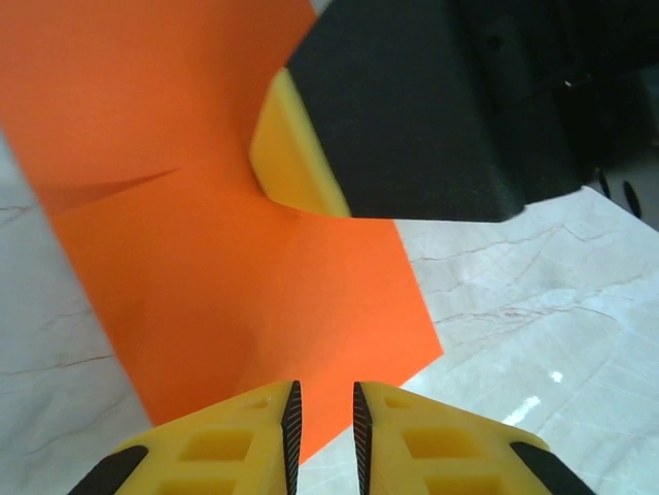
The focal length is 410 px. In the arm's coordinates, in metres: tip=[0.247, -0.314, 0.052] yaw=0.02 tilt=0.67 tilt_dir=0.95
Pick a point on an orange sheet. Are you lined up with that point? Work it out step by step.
Orange sheet: pixel (224, 293)
Spot straight below the gripper: (278, 371)
Error right in the picture ≈ -0.017 m
Error up in the picture ≈ 0.024 m
Picture right, in the arm's axes = (cos(yaw), sin(yaw)) = (cos(0.02), sin(0.02)) = (1.000, 0.020)
Picture up, in the arm's axes = (-sin(yaw), cos(yaw)) = (-0.020, 1.000)
Move = error right × picture right + error up × picture up = -0.017 × (1.000, 0.020) + 0.024 × (-0.020, 1.000) = (-0.017, 0.024) m
Goal = tip + move = (0.247, -0.314) + (-0.017, 0.024) = (0.230, -0.290) m
Length of the move = √((-0.017)² + 0.024²) = 0.029 m
Lined up (within 0.02 m)? 0.029 ≥ 0.02, so no
